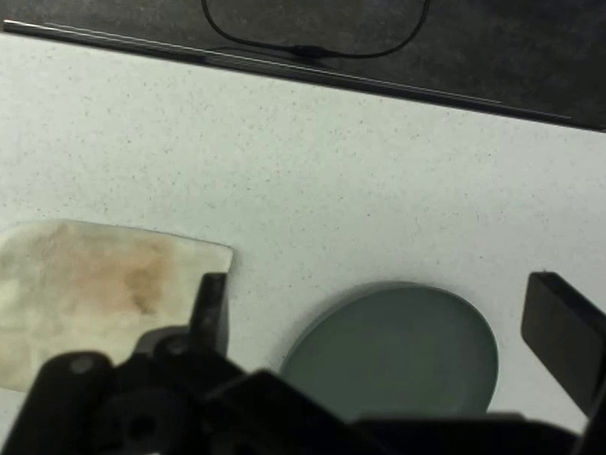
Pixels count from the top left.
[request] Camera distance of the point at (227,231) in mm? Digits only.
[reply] 508
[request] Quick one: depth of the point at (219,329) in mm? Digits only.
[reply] 129
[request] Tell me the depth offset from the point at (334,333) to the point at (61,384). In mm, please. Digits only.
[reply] -476
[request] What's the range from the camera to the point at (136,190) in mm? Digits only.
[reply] 471
